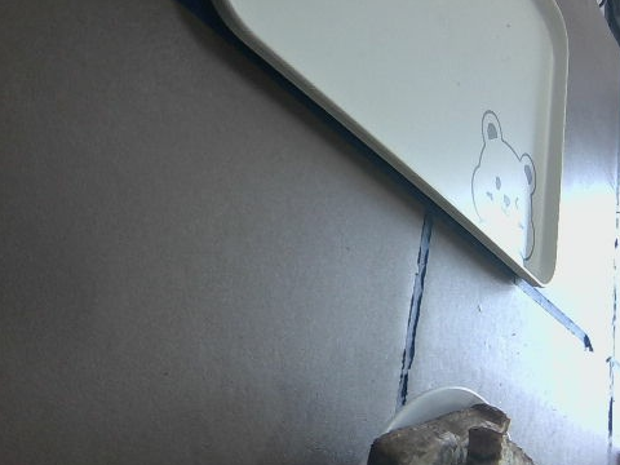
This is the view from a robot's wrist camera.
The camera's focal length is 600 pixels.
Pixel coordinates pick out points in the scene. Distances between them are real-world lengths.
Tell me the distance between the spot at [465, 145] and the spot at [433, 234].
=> 3.1 in.
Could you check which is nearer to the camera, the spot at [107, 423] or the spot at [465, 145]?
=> The spot at [107, 423].
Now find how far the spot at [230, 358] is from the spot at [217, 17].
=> 5.4 in.
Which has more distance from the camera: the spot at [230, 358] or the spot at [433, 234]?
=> The spot at [433, 234].
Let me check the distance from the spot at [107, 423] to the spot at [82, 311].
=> 1.5 in.
